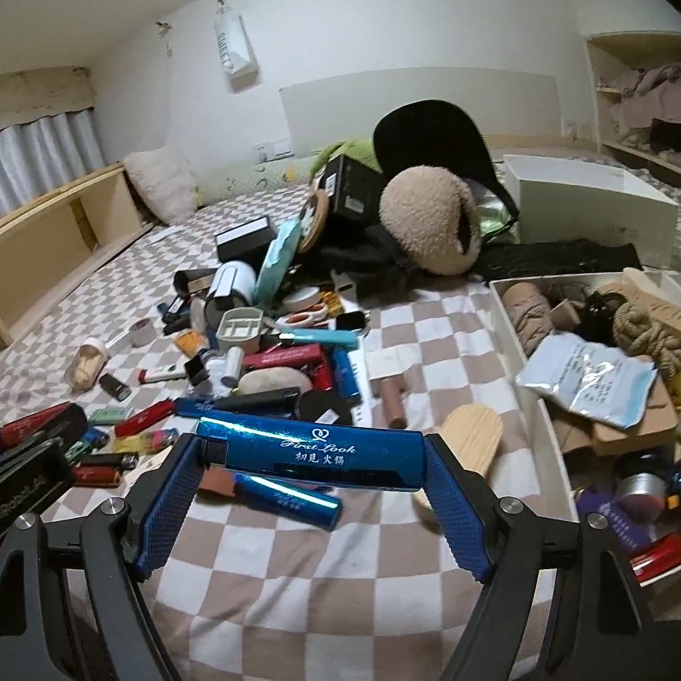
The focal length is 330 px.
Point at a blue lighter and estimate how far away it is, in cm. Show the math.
Location: (317, 454)
Opposite edges: (307, 482), (313, 423)
Size in the image = sqrt((313 - 307)**2 + (482 - 423)**2) = 59 px
Physical size ~ 2.0 cm
Depth = focal length * physical size / size in the image = 330 * 2.0 / 59 = 11.2 cm
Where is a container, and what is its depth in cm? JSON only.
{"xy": [519, 352], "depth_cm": 22.3}
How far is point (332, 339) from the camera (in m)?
0.346
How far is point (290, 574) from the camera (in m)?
0.177
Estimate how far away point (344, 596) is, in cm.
15.9
